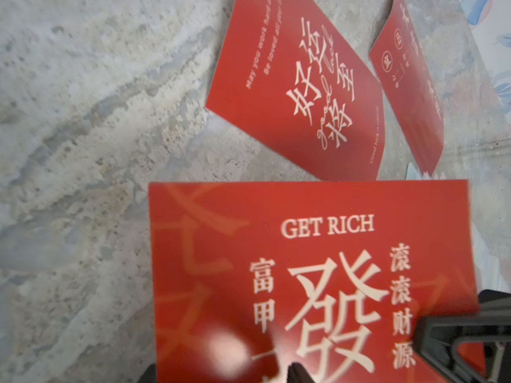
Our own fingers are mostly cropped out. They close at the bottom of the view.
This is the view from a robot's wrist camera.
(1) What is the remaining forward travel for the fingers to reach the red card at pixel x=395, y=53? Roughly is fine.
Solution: 7 inches.
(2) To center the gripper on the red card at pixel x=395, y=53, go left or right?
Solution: Right.
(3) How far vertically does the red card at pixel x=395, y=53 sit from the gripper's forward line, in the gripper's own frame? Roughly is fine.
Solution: Up by 4 inches.
